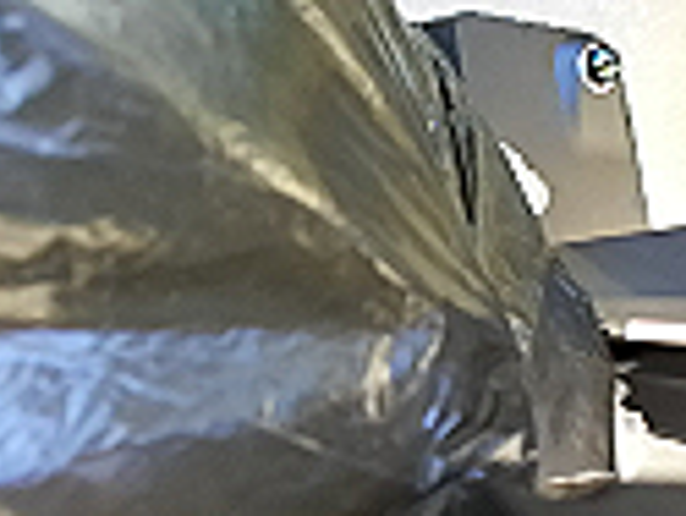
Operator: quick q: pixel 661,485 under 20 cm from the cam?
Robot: yes
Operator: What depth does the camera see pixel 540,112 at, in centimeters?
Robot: 54.3
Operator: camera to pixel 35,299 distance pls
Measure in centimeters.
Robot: 9.9
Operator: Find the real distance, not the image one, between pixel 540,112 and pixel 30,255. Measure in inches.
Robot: 21.5
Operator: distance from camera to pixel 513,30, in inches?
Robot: 21.4
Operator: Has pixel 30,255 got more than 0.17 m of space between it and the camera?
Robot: no
